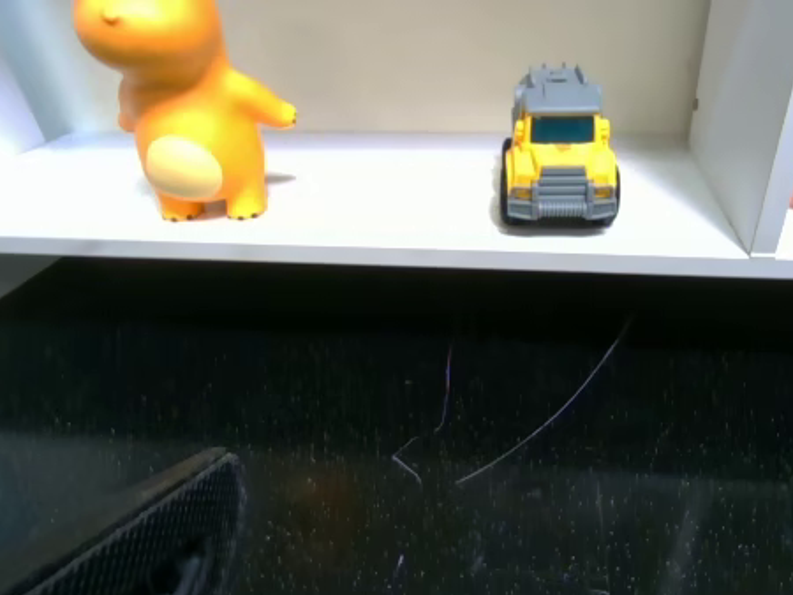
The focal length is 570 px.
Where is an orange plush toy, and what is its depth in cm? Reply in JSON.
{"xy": [198, 106], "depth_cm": 29.0}
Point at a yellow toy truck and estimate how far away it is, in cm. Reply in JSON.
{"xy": [557, 157], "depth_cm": 28.4}
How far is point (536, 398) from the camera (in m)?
0.346
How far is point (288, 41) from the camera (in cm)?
43.6
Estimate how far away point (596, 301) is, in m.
0.435
